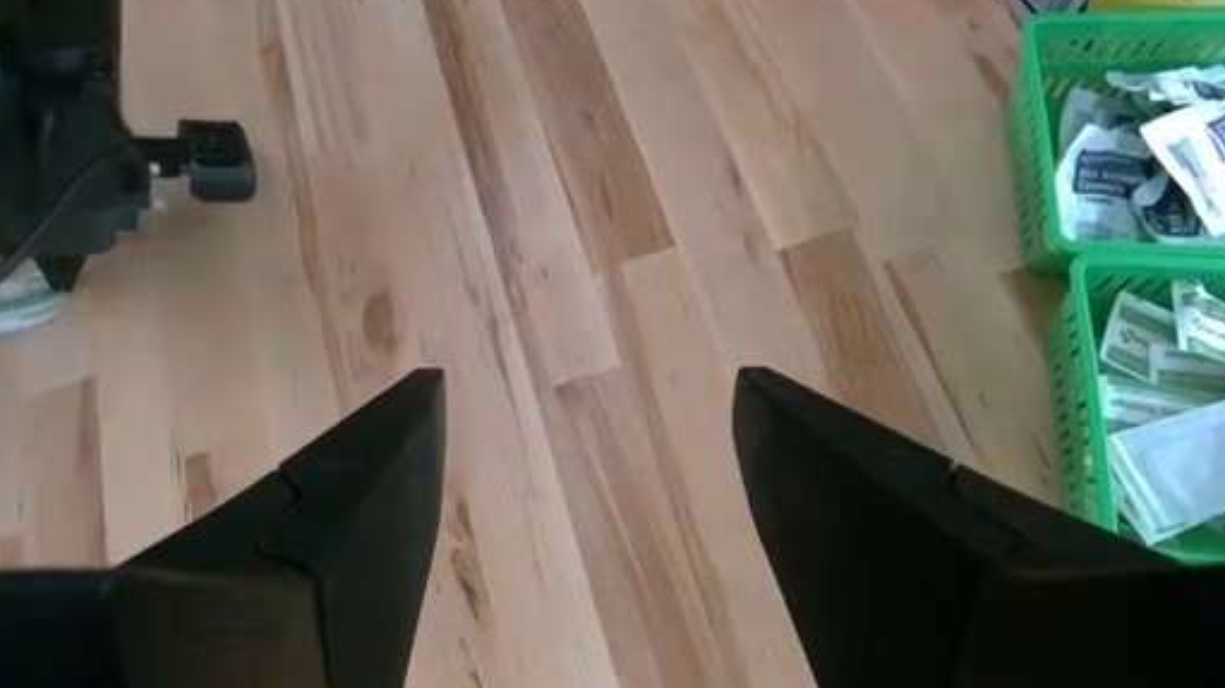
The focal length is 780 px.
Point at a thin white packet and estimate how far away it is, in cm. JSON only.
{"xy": [1192, 463], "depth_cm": 27.7}
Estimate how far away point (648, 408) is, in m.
0.359
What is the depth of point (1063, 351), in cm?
31.4
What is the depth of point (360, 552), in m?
0.068
